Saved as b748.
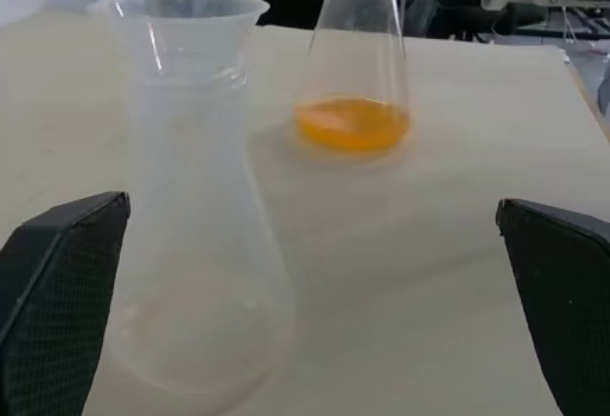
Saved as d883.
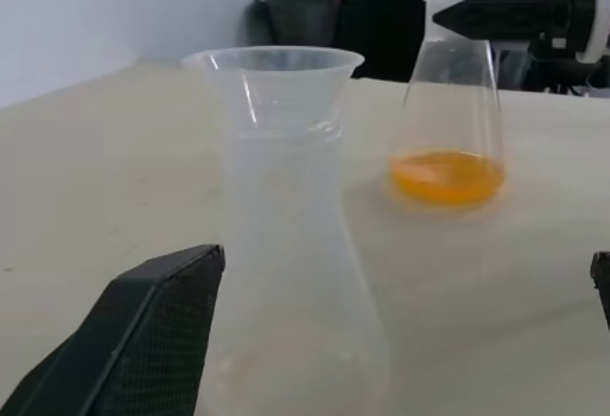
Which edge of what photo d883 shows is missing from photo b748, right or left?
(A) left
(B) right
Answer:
A
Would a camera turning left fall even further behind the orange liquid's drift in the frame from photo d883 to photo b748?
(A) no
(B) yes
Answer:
A
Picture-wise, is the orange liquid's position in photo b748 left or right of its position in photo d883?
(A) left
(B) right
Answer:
A
